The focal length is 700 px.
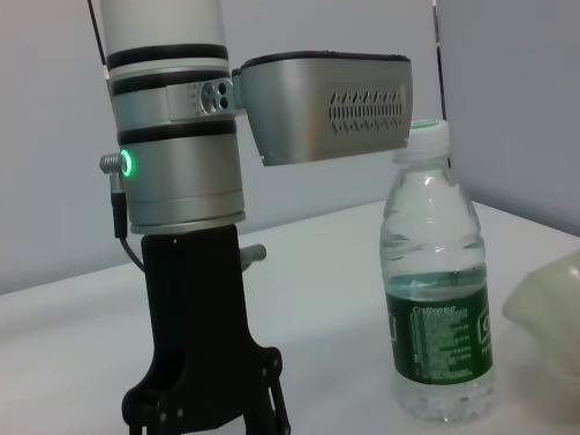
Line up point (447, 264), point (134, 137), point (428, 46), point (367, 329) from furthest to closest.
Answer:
point (428, 46) → point (367, 329) → point (447, 264) → point (134, 137)

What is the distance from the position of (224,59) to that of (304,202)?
57.5 cm

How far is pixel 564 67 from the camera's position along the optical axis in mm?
671

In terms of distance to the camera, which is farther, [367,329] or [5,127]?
[5,127]

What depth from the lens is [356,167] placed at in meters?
0.887

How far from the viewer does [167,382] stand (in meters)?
0.306

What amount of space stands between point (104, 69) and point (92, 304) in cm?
26.0

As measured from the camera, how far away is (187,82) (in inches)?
11.60

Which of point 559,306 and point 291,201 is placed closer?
point 559,306

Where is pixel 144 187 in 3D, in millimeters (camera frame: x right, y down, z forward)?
(-63, -13, 303)

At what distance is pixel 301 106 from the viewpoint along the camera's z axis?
0.293 m

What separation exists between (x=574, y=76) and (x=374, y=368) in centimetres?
35.3

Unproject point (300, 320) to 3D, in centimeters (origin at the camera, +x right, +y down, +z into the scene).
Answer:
(0.9, 8.7, 59.2)

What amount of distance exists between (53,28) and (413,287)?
1.751 ft

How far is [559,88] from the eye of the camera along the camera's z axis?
2.246ft

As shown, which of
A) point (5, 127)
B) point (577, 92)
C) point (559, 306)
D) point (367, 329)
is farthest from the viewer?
point (5, 127)

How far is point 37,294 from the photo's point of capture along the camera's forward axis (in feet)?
2.475

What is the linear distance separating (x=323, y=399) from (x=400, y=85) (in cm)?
22.8

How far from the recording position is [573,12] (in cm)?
64.3

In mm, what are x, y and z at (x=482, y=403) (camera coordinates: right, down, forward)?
(114, 110, 418)

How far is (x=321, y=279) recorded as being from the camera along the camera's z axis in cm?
67.5

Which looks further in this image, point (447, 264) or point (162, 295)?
point (447, 264)

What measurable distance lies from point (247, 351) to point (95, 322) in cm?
36.7
